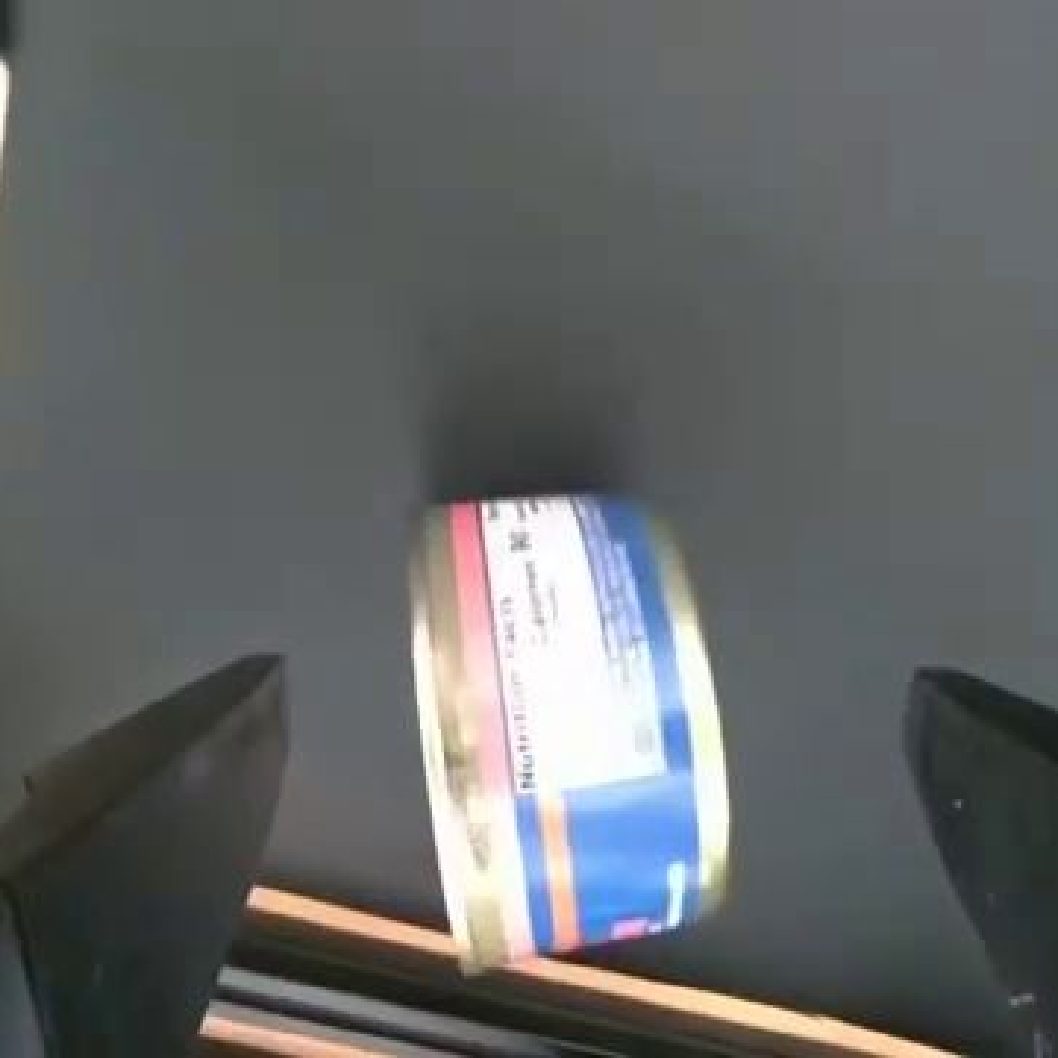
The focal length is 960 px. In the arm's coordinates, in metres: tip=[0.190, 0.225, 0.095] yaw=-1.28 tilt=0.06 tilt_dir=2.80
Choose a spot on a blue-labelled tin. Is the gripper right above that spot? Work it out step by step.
Blue-labelled tin: at (568, 733)
Spot straight below the gripper: (592, 513)
Gap right in the picture: about -0.004 m
Gap up in the picture: about -0.022 m
Picture right, in the arm's axes = (cos(yaw), sin(yaw)) = (cos(-1.28), sin(-1.28)) = (0.287, -0.958)
Picture up, in the arm's axes = (-sin(yaw), cos(yaw)) = (0.958, 0.287)
Move = gap right * picture right + gap up * picture up = -0.004 * (0.287, -0.958) + (-0.022) * (0.958, 0.287) = (-0.022, -0.002) m
Target = tip + move = (0.190, 0.225) + (-0.022, -0.002) = (0.168, 0.223) m
Distance to move = sqrt((-0.022)^2 + (-0.002)^2) = 0.022 m
Lined up (within 0.02 m)? 0.022 >= 0.02, so no
